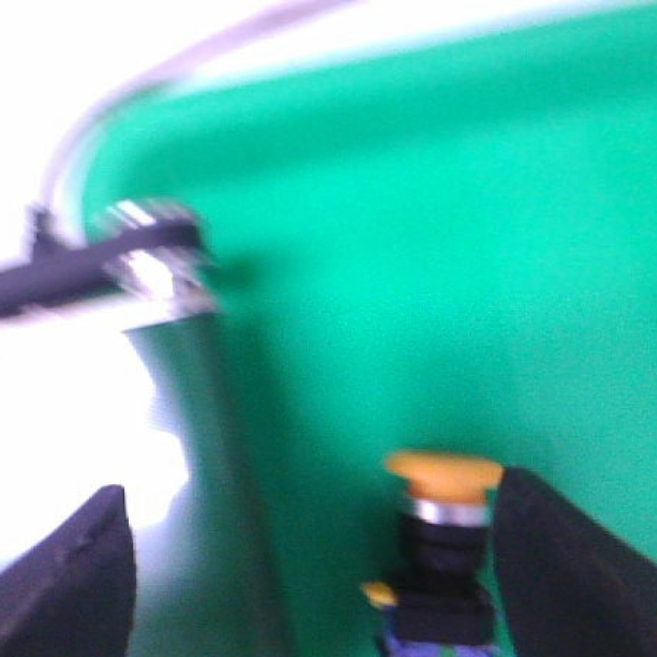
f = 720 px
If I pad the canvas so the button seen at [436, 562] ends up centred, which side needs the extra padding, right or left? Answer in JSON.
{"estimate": "right"}

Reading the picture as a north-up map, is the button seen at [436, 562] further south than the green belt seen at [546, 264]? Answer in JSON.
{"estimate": "yes"}

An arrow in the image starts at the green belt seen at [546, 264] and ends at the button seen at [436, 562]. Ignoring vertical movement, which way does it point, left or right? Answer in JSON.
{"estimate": "left"}

